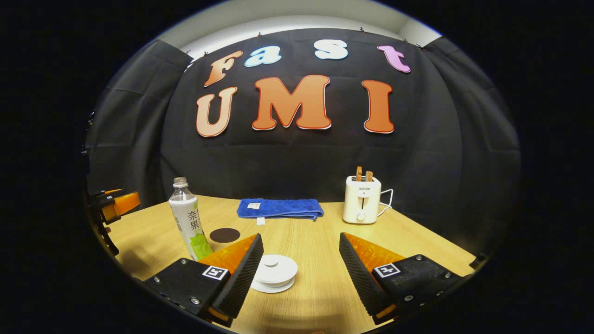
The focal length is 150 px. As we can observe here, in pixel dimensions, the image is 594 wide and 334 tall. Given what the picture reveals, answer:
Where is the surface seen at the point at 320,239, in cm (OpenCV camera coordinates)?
(6.6, 22.2, 38.2)

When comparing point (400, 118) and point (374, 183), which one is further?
point (400, 118)

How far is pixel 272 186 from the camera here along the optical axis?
0.72 meters

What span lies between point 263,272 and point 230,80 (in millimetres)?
984

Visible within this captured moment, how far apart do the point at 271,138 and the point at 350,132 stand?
0.38 metres

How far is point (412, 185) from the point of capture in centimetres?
63.7

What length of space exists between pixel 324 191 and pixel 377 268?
25.95 inches

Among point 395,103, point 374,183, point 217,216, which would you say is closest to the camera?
point 374,183

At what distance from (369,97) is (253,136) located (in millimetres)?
630

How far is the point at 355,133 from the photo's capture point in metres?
0.65

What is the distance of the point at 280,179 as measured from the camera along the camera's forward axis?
716 millimetres

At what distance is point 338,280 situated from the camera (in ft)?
0.65

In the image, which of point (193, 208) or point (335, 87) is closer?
point (193, 208)

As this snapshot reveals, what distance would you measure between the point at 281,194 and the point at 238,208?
0.776 ft

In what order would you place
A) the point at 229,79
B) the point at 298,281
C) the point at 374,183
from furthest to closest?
the point at 229,79 → the point at 374,183 → the point at 298,281

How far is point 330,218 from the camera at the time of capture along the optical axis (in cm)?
53.6

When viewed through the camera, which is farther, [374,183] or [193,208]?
[374,183]

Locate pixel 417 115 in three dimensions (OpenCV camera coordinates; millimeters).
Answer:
(694, -363, 588)

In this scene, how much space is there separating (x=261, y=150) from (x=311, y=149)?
23.5cm

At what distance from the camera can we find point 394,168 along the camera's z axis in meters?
0.67

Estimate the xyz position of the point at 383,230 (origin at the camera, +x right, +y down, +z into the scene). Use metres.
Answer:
(0.278, 0.219, 0.388)

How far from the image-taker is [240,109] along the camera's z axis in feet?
2.19

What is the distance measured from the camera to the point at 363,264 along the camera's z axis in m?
0.08
